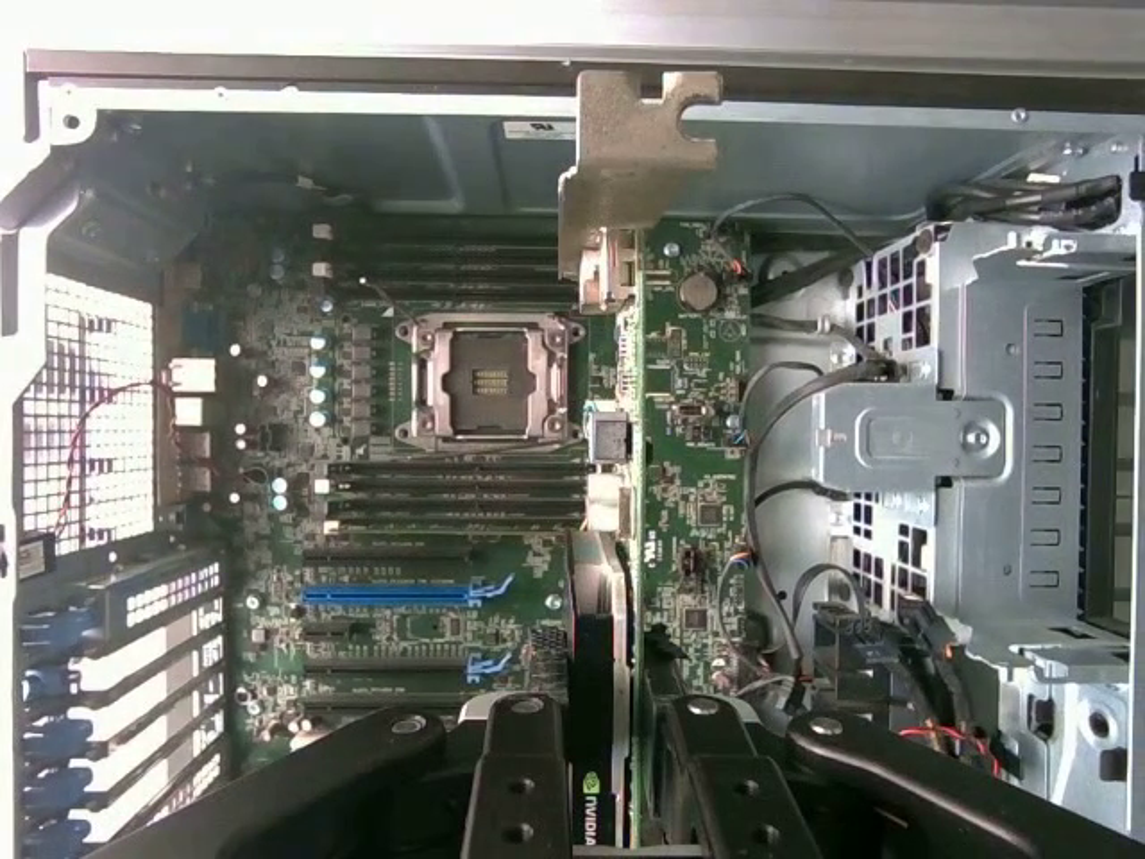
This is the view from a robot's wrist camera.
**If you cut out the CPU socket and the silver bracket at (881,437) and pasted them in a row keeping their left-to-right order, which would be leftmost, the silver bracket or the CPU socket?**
the CPU socket

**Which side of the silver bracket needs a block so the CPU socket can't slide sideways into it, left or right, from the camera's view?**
left

